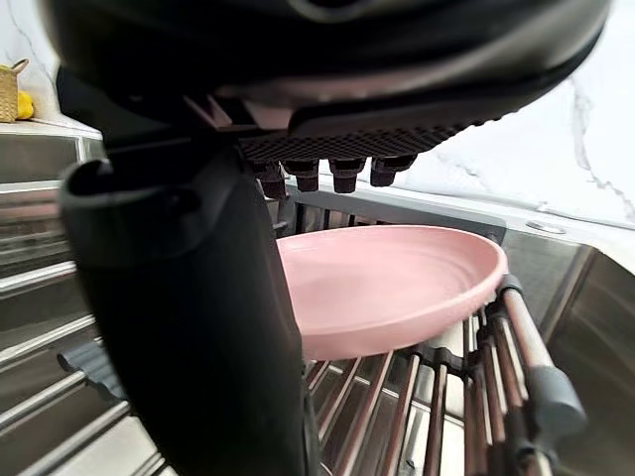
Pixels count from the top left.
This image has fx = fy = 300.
Please determine how far apart the spot at pixel x=10, y=435 and the spot at pixel x=316, y=246 are. [centimeters] 21.2
The spot at pixel x=10, y=435 or the spot at pixel x=316, y=246: which one is nearer the camera? spot at pixel x=10, y=435
Distance of the spot at pixel x=495, y=201 from the lens? [centimeters] 35.3
